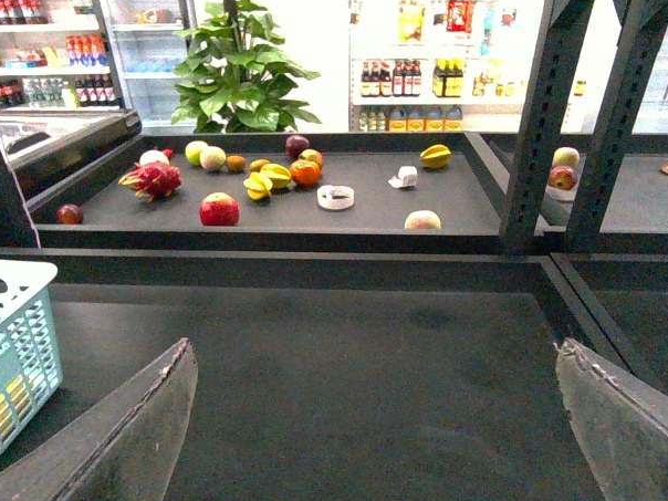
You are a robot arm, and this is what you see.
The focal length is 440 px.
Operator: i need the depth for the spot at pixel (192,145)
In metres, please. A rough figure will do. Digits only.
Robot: 1.43
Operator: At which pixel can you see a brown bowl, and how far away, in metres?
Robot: brown bowl not found
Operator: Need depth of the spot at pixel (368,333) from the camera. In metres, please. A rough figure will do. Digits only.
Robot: 0.74
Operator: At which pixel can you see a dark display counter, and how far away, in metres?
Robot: (365,206), 1.14 m
